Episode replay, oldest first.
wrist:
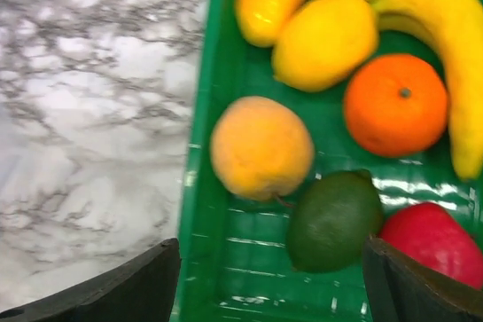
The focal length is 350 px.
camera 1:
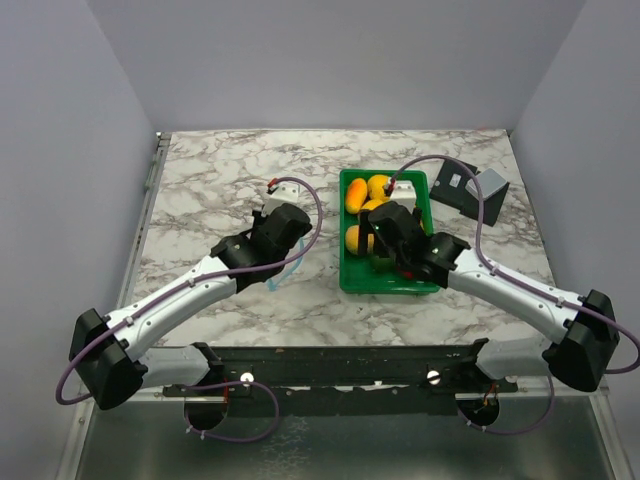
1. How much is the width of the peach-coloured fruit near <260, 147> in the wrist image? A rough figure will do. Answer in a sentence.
The breadth of the peach-coloured fruit near <260, 147> in the wrist image is about 8 cm.
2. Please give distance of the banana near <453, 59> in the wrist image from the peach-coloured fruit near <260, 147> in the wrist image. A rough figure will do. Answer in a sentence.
The real-world distance between the banana near <453, 59> in the wrist image and the peach-coloured fruit near <260, 147> in the wrist image is approximately 15 cm.
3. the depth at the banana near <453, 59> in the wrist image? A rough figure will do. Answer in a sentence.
The depth of the banana near <453, 59> in the wrist image is 24 cm.
